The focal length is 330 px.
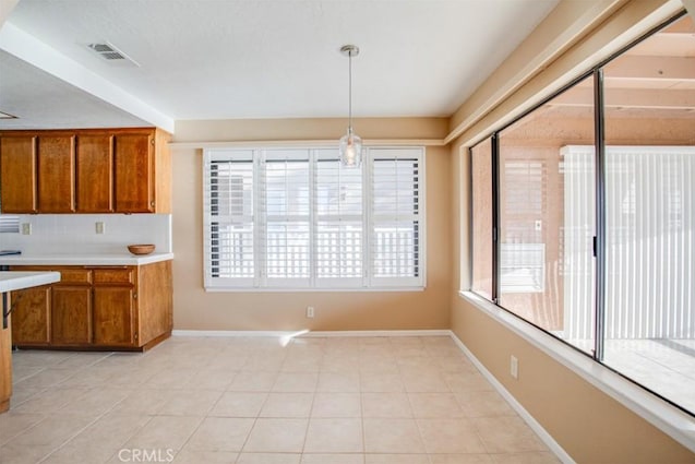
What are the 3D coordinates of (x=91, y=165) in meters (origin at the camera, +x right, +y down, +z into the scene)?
(-2.78, -0.72, 3.54)

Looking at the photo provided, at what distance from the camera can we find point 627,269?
1581 mm

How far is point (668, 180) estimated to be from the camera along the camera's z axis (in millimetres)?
1378

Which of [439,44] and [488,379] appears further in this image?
[488,379]

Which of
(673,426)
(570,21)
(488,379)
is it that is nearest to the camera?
(673,426)

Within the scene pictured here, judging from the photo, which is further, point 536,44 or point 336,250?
point 336,250

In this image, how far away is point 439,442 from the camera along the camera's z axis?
6.50ft

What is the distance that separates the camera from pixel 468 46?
2250mm

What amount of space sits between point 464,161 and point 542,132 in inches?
45.7

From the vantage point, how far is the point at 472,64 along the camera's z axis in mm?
2520

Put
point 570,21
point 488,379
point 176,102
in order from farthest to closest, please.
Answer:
point 176,102 > point 488,379 > point 570,21

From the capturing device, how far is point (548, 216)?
229 cm

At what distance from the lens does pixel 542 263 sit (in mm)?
2365

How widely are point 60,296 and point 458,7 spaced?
4283 mm

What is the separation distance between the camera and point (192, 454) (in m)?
1.89

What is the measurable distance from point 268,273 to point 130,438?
200cm

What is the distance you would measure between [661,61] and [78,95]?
374 cm

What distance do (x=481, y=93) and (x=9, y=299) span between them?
3977 millimetres

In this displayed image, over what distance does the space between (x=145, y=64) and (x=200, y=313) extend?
2637 mm

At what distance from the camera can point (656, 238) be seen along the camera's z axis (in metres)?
1.43

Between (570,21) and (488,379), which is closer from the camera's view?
(570,21)

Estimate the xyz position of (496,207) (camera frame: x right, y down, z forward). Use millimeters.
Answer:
(1327, -214, 2896)

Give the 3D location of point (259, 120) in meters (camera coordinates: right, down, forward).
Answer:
(-1.03, -1.30, 3.81)
